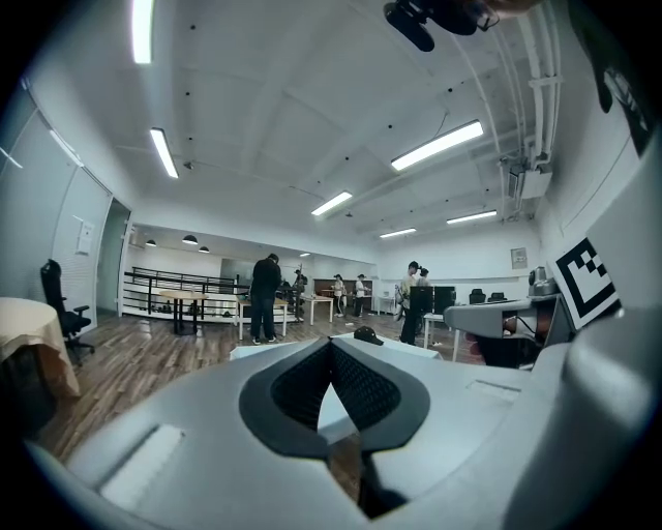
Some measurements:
(1) What's the depth to pixel (461, 223)?
Solution: About 3.94 m.
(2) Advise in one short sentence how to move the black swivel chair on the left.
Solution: Hold it by the backrest and roll it slowly on its casters, keeping clear of the cloth-covered table beside it.
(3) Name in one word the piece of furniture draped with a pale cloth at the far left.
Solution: Table
(4) Which is further into the scene, pixel (349, 239) or the ceiling lights at (435, 146)?
Solution: Pixel (349, 239).
(5) Let me know the depth of pixel (198, 183).
Solution: About 2.93 m.
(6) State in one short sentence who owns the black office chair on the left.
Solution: The photo can't show who owns the black office chair.
(7) What's the depth of pixel (278, 341) in this frame?
Solution: About 2.76 m.
